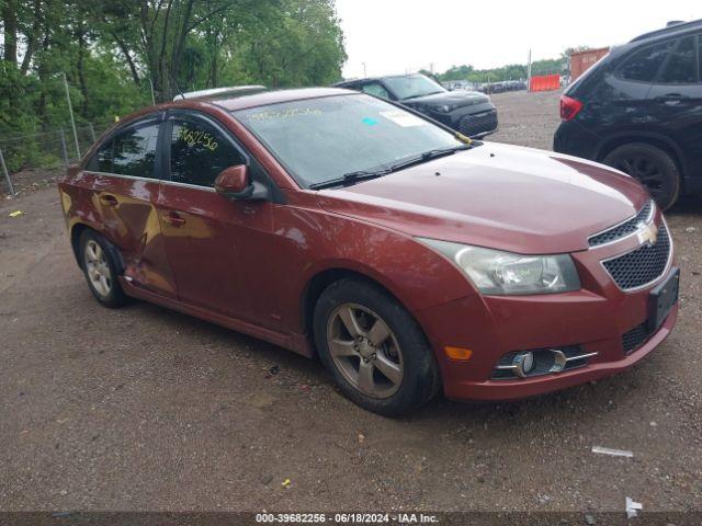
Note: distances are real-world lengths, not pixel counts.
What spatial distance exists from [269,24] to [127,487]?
19.0 meters

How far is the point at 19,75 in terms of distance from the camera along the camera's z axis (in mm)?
13750

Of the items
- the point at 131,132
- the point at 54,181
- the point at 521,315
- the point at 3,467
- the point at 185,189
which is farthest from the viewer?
the point at 54,181

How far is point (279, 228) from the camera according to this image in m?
3.46

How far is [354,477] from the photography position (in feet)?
9.43

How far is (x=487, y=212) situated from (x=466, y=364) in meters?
0.71

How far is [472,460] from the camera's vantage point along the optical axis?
9.53 ft

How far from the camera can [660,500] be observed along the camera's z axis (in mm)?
2531

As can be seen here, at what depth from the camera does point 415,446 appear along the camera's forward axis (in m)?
3.05

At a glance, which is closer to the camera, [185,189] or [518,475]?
[518,475]

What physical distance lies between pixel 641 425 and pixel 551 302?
841 millimetres

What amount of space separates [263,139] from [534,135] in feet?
36.6

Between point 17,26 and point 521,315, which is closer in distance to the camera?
point 521,315

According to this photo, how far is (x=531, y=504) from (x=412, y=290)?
101 centimetres

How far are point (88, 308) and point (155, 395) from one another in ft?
6.87

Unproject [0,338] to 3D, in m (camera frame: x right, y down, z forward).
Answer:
(-2.80, 0.60, 5.09)

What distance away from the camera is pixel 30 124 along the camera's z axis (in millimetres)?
14109

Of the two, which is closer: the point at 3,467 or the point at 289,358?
the point at 3,467

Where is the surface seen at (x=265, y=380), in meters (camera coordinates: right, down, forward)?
(-0.52, 0.72, 3.87)

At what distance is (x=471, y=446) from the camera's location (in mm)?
3010

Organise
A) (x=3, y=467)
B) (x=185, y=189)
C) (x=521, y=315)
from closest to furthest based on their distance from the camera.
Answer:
(x=521, y=315)
(x=3, y=467)
(x=185, y=189)

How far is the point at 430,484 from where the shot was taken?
277 centimetres

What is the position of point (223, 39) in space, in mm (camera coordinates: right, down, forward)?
(-4579, -7998, 22844)
